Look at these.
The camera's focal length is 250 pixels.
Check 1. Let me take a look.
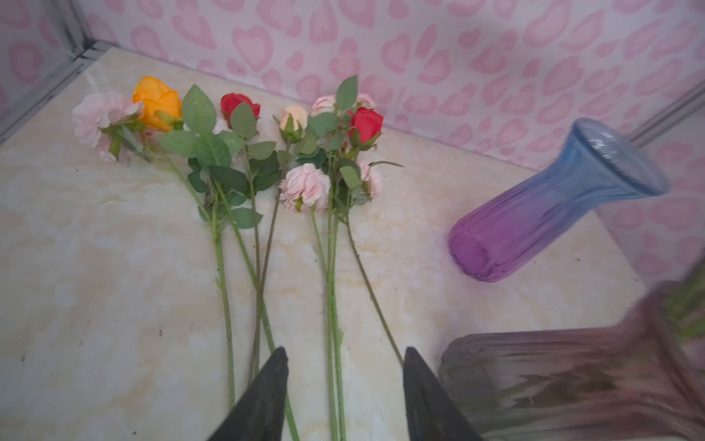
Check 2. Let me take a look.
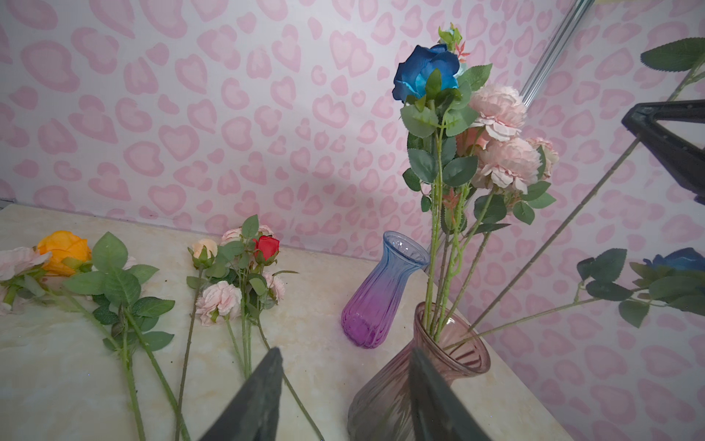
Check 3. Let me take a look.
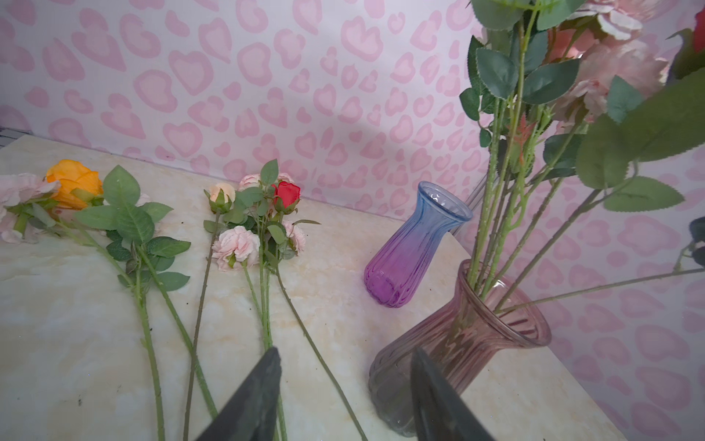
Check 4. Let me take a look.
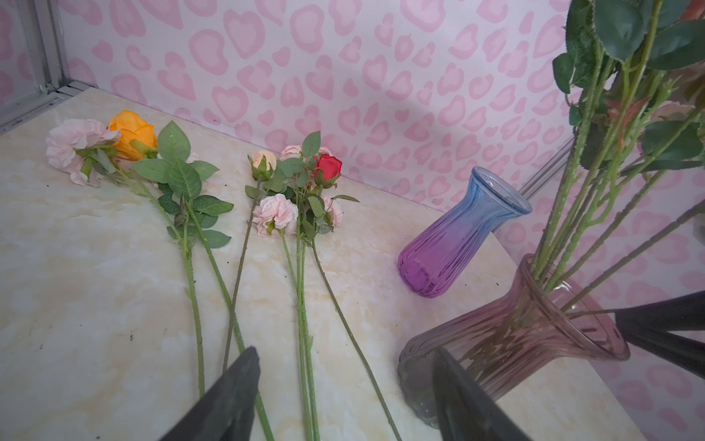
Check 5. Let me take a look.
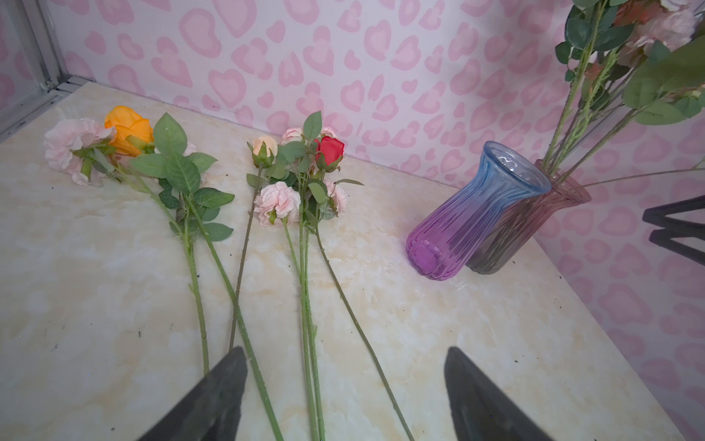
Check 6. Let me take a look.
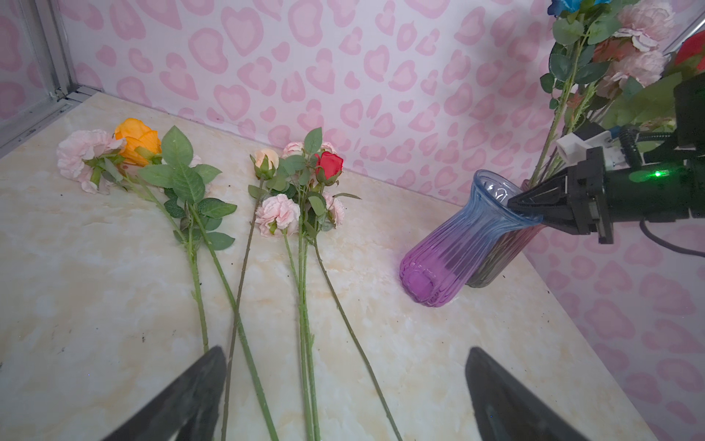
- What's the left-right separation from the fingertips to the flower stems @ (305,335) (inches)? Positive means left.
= 1.8
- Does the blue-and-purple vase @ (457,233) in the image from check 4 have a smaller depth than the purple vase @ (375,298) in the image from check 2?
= Yes.
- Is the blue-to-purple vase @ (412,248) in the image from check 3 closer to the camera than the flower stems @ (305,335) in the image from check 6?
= No.
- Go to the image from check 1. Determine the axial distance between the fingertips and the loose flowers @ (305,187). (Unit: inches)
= 10.1
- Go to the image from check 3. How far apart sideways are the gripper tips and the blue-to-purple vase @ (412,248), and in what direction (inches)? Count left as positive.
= -5.0
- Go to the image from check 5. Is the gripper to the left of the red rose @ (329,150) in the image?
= No.
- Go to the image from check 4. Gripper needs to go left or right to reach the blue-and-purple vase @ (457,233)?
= right
